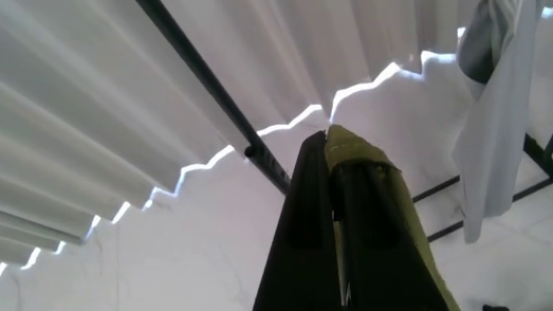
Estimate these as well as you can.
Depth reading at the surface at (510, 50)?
35.8 centimeters
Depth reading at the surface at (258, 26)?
115.2 centimeters
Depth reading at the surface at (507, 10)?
31.7 centimeters
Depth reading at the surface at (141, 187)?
156.7 centimeters
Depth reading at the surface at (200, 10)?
105.2 centimeters
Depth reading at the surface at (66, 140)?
125.7 centimeters
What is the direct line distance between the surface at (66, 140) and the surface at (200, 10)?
67.5 centimeters
